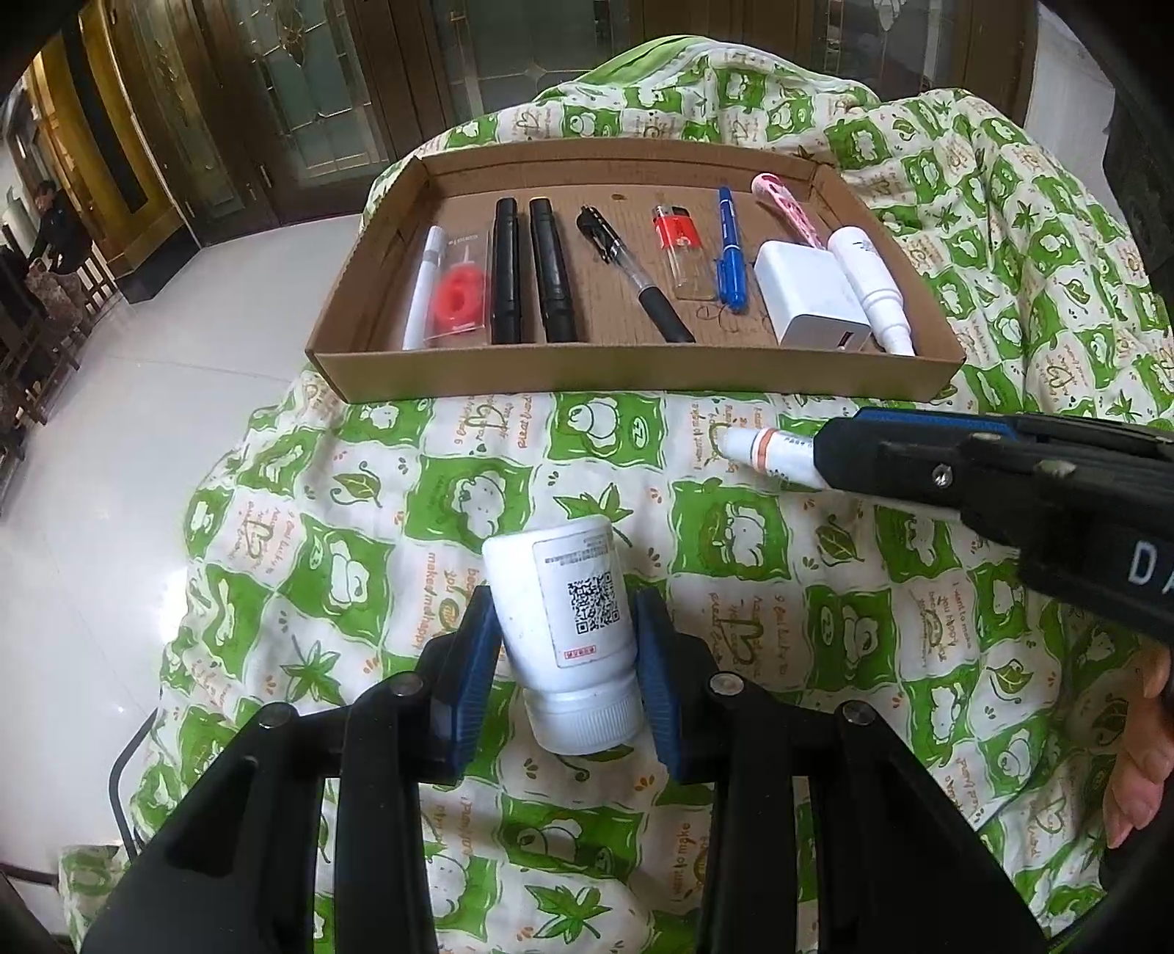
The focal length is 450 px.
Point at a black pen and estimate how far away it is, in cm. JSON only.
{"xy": [596, 230], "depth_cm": 22.0}
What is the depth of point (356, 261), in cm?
18.6
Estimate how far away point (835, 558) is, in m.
0.14
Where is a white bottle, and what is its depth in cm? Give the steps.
Position in the image: (556, 584)
Edges: (507, 652), (632, 625)
Span in the image = sqrt((632 - 507)**2 + (652 - 625)**2) = 128 px
Actual span ~ 3.0 cm
Distance = focal length * actual span / span in the image = 450 * 3.0 / 128 = 10.5 cm
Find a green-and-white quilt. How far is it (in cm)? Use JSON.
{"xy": [336, 534], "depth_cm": 14.7}
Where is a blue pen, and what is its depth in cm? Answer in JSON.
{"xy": [731, 269], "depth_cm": 20.2}
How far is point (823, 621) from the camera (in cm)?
13.3
